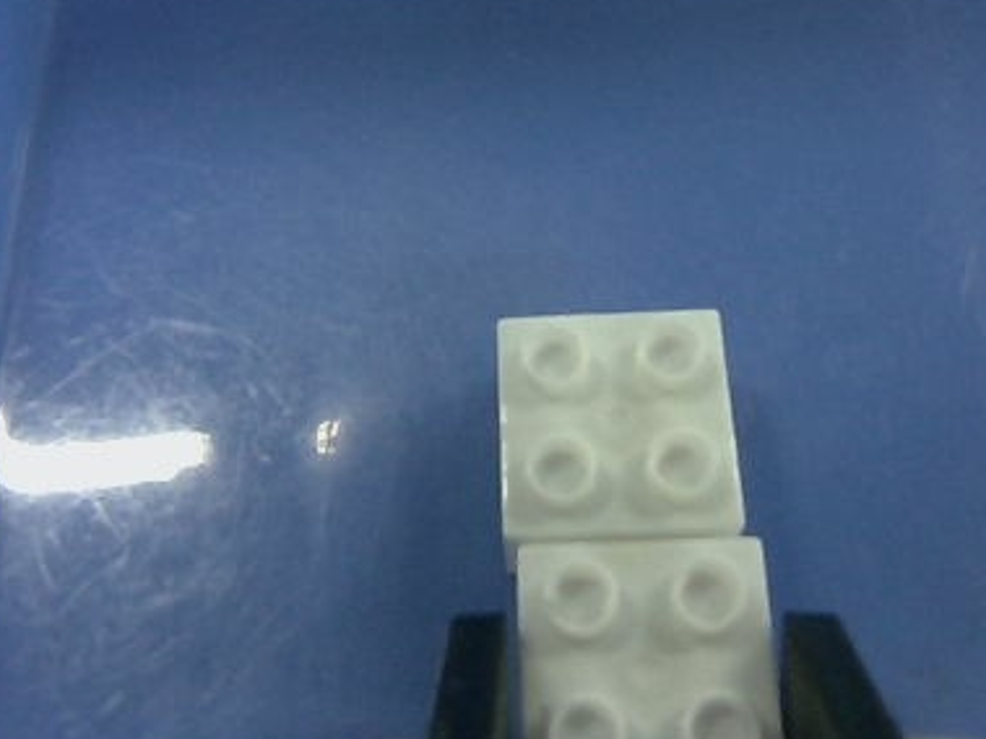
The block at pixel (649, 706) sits 6 inches from the camera.
